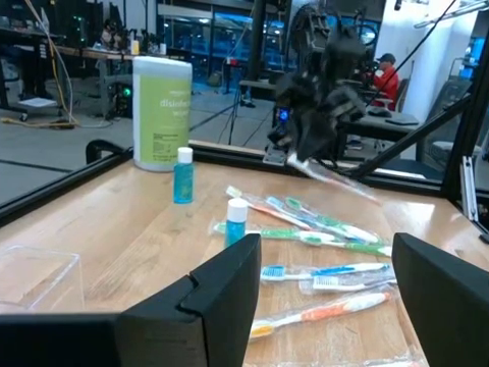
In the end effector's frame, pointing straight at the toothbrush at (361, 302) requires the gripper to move down.
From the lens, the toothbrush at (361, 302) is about 14.5 inches away.
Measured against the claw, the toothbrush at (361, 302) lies right.
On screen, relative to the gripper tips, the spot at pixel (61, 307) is lower.
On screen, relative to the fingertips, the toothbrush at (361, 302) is lower.
